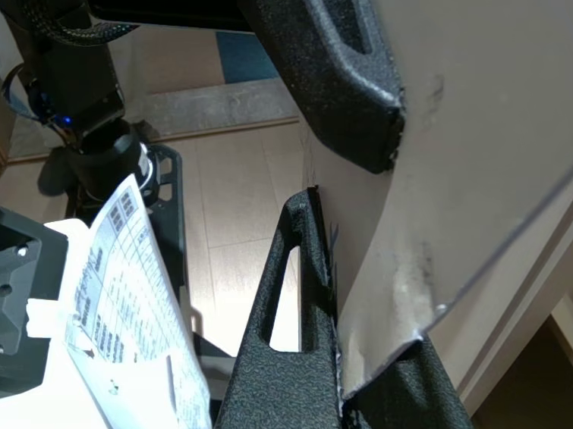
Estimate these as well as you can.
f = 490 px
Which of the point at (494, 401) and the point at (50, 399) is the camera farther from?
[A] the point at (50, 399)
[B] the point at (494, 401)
B
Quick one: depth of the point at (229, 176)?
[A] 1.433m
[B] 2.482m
A
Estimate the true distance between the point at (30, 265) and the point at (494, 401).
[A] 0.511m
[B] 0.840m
B
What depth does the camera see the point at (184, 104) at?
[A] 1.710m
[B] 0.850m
A
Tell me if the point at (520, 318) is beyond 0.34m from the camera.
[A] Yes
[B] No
A
